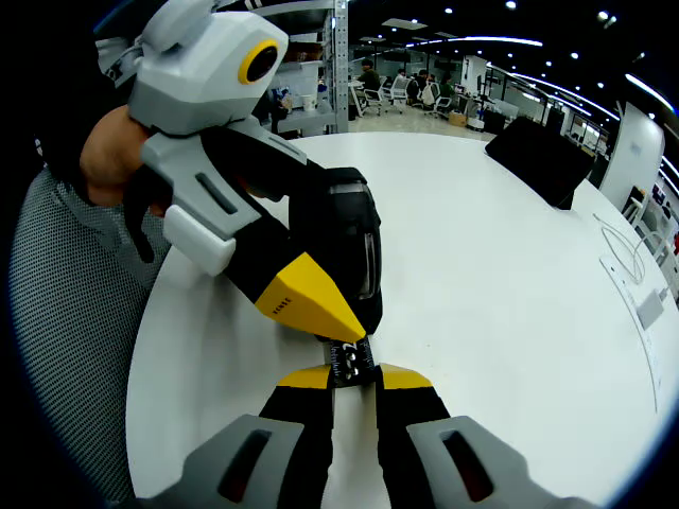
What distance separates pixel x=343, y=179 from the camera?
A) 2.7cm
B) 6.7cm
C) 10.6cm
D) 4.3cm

C)

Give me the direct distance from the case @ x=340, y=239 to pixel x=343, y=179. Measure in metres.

0.031m

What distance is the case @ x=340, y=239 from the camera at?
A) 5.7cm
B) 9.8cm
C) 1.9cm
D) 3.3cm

B)

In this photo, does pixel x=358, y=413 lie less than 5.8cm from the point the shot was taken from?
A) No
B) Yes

A)

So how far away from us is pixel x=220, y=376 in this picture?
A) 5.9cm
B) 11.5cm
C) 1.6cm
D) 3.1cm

B)

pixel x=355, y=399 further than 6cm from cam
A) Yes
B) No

A)

